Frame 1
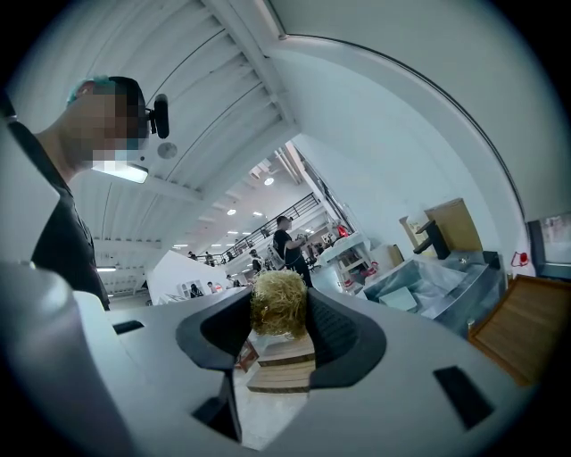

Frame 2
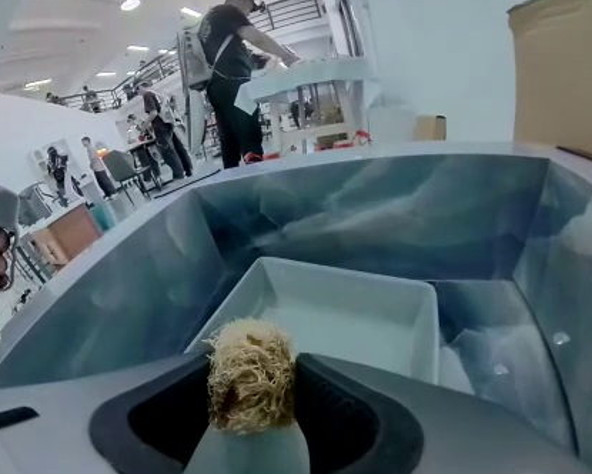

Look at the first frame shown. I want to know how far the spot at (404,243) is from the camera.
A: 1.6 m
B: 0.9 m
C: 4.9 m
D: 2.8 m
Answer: B
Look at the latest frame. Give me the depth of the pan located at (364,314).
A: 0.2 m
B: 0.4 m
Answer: A
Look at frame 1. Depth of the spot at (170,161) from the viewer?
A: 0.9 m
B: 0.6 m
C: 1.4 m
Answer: C
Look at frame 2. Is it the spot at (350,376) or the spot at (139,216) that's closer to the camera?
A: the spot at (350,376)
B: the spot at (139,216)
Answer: A
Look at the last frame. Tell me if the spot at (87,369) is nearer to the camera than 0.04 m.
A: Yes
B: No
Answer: B
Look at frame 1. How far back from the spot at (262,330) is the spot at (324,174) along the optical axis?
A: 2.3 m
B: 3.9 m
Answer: A
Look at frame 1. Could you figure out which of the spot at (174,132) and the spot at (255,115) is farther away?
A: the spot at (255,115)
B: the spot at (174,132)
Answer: A
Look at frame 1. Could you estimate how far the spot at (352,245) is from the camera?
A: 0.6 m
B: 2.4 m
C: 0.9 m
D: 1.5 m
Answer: D
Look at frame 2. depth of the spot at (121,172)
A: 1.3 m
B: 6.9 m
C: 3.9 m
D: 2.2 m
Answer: D
